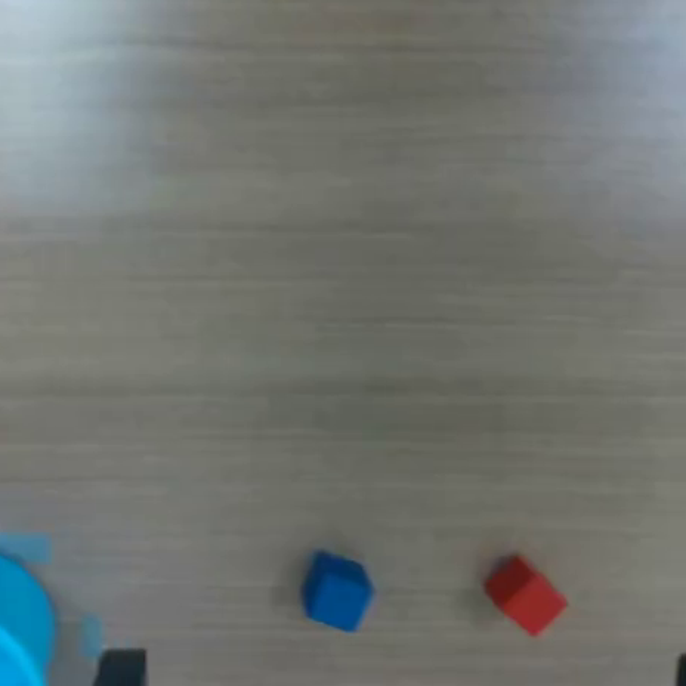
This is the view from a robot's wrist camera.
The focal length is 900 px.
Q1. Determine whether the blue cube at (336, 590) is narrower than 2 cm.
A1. nope

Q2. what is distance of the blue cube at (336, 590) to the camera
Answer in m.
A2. 0.443 m

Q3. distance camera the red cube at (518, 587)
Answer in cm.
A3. 44.9 cm

